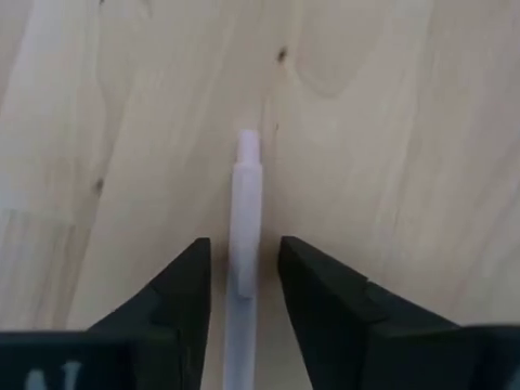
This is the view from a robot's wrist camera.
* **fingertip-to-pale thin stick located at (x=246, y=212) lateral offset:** Left: 0.2 centimeters.
